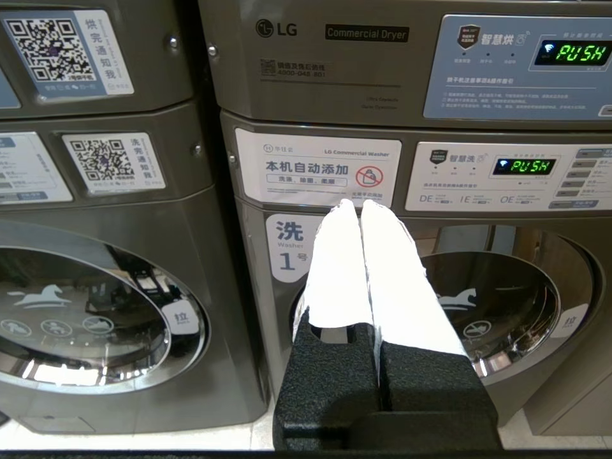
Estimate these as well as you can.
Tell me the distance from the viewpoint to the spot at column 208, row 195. 23.3 inches
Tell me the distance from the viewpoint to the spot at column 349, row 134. 17.9 inches
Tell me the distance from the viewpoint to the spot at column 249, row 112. 17.7 inches
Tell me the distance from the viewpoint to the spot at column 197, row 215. 23.7 inches
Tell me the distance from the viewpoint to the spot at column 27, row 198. 21.4 inches
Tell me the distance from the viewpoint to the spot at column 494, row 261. 24.5 inches
